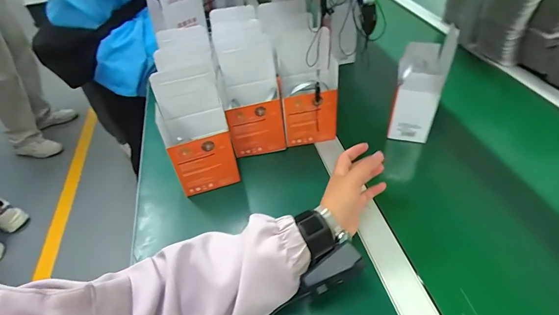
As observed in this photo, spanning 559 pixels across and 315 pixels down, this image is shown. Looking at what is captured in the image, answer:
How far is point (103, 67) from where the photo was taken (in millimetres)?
784

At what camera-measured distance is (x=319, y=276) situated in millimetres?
356

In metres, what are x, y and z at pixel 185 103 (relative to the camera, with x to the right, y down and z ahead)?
(-0.135, -0.077, 0.475)

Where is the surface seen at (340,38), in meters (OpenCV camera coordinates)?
(0.129, -0.254, 0.706)

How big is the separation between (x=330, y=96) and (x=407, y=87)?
4.57 inches

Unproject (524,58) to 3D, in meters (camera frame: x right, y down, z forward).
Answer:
(0.534, -0.216, 0.724)

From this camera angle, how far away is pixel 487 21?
702 mm

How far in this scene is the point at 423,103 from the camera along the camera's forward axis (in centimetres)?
51.6

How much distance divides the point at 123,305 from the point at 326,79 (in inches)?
18.59

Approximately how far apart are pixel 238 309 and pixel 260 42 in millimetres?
378

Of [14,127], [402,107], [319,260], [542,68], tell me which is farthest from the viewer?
[14,127]

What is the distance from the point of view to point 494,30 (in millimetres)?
701

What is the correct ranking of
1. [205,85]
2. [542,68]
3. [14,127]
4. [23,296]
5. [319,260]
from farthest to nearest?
[14,127]
[542,68]
[205,85]
[319,260]
[23,296]

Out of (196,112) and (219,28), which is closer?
(196,112)

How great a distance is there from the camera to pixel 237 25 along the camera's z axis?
21.40 inches

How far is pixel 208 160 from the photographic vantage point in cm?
47.8

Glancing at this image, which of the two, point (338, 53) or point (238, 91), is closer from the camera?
point (238, 91)

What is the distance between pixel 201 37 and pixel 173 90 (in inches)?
5.34

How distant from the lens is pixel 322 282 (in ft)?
1.16

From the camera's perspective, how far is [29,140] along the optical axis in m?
1.82

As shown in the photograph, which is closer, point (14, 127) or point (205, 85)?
point (205, 85)

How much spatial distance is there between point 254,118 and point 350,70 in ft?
1.26

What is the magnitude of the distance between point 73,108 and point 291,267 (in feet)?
6.89
